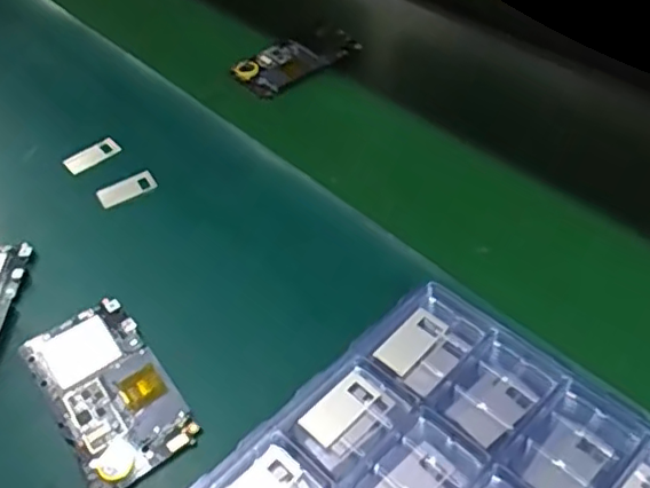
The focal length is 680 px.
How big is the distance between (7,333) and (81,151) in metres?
0.18

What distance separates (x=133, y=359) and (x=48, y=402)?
5.4cm

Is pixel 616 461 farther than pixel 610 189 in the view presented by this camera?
No

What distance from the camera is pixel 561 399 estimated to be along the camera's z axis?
361 millimetres

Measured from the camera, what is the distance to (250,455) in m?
0.35

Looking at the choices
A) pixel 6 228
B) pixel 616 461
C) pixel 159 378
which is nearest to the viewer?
pixel 616 461

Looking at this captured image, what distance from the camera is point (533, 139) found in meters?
0.72

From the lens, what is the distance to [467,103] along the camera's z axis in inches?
29.31

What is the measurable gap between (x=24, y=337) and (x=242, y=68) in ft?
1.06

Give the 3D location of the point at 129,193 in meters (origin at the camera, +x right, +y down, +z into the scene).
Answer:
(-0.153, -0.040, 0.533)

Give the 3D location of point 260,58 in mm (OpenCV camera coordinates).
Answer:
(-62, -177, 652)

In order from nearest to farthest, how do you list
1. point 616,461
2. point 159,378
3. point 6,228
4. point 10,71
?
point 616,461, point 159,378, point 6,228, point 10,71

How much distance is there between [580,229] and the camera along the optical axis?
0.69 m

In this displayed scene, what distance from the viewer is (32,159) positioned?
568mm

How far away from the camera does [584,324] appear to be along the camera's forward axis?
2.288 feet

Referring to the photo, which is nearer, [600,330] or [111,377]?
[111,377]

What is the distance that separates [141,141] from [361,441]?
13.35 inches

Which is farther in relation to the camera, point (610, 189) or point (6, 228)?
point (610, 189)

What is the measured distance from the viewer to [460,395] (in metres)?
0.37

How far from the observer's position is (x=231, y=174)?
1.772ft

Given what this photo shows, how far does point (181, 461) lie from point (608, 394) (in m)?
0.24

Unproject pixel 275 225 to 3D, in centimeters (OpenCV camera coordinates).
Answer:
(-3.7, -1.4, 51.0)

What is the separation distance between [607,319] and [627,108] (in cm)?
21.2
